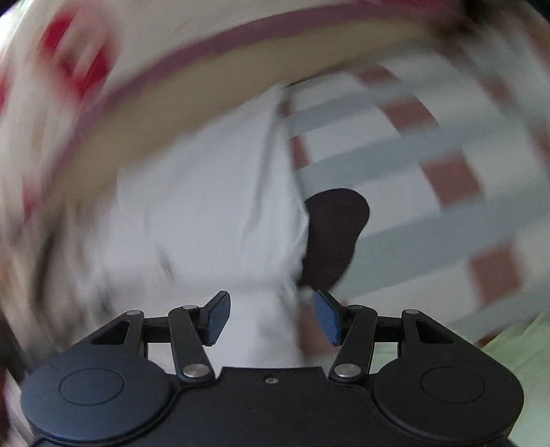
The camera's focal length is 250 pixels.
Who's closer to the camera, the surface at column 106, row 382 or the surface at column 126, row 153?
The surface at column 106, row 382

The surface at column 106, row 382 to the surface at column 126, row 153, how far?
62.0 centimeters

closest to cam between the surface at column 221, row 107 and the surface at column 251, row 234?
The surface at column 251, row 234

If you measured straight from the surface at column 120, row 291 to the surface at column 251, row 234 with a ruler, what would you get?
28.9 centimeters

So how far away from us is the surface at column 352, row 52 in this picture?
37.9 centimeters

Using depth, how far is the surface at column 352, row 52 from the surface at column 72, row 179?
75.5 centimeters

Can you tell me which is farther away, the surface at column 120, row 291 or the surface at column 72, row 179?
The surface at column 72, row 179

